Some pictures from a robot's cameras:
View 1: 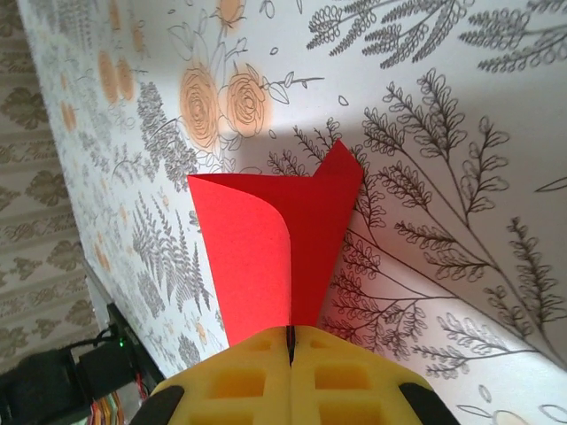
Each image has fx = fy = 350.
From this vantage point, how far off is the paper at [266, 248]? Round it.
13 cm
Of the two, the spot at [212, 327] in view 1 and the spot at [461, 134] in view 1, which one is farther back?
The spot at [212, 327] in view 1
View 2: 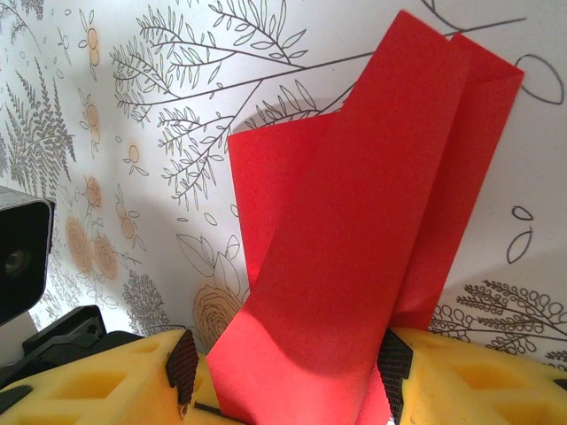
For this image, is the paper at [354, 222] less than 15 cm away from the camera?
Yep
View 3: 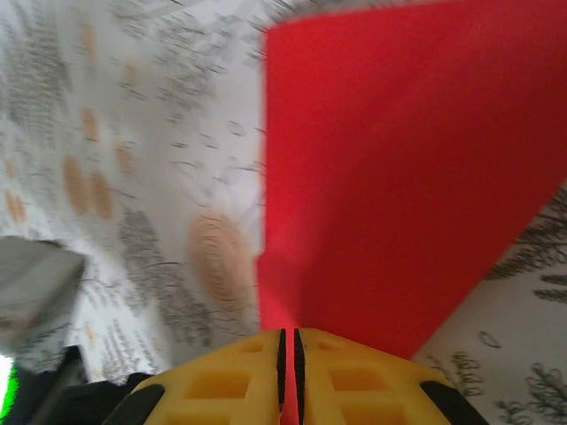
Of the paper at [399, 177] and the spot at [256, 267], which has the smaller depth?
The paper at [399, 177]
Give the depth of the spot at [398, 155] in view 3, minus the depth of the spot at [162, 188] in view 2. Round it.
-8 cm
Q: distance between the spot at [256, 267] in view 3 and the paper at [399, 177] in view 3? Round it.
7 cm
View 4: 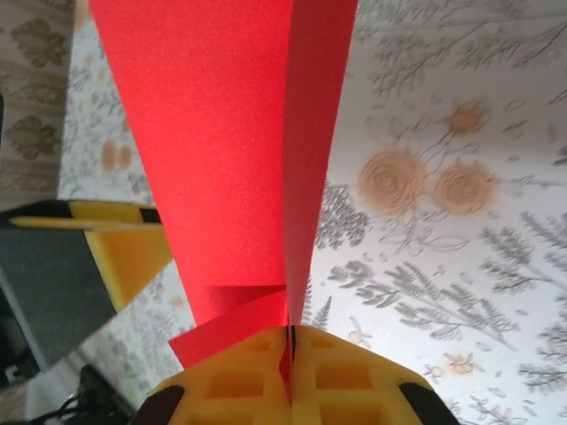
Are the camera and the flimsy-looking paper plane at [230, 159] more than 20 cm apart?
Nope
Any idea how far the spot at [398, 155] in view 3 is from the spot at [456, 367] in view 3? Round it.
5 cm
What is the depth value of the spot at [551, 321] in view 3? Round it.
7 cm
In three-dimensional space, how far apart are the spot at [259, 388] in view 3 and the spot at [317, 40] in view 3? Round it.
7 cm
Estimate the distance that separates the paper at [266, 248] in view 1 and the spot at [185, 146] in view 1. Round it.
10 cm
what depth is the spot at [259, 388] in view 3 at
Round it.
6 cm
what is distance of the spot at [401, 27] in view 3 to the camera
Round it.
6 cm
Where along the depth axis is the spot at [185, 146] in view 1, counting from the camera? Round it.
20 cm
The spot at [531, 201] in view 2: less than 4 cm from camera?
Nope
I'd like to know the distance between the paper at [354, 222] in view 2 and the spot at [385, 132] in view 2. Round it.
2 cm
